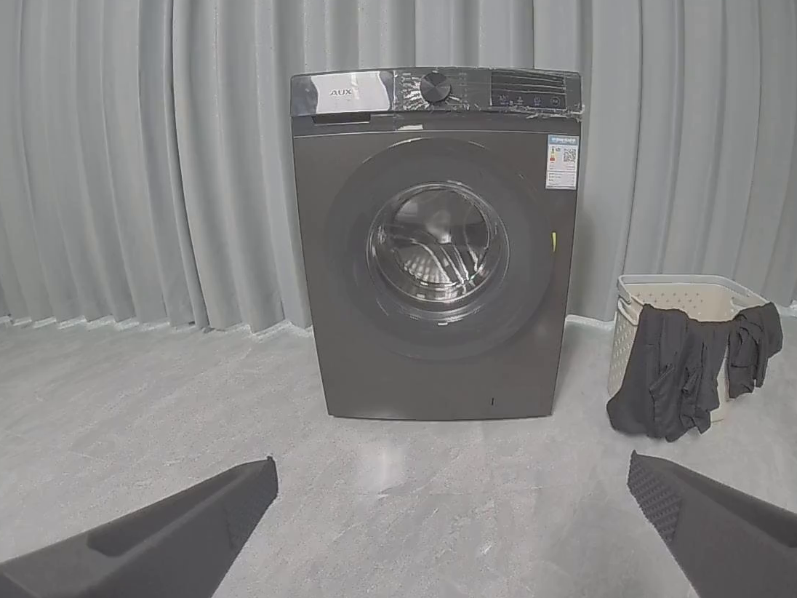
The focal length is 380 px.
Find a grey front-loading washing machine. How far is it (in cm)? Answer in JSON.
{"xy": [433, 179], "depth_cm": 73.9}
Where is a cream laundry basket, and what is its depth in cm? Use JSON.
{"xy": [704, 295], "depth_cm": 98.5}
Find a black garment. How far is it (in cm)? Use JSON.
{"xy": [665, 396], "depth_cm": 73.9}
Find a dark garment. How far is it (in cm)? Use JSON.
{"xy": [758, 334], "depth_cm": 72.9}
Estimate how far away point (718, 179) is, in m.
1.323
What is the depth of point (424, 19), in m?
1.113
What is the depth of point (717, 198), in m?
1.348
